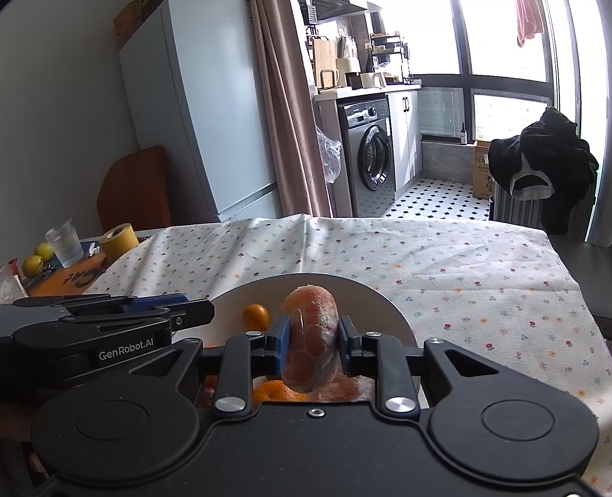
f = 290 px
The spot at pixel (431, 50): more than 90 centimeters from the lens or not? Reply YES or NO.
YES.

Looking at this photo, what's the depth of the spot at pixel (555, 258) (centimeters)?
About 27.7 centimeters.

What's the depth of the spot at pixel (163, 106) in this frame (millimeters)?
About 912 millimeters.

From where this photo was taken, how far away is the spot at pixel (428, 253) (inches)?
About 13.6 inches.

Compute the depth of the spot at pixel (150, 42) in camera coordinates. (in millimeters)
About 769 millimeters.

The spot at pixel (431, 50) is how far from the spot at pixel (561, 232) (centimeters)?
About 216.9 centimeters.

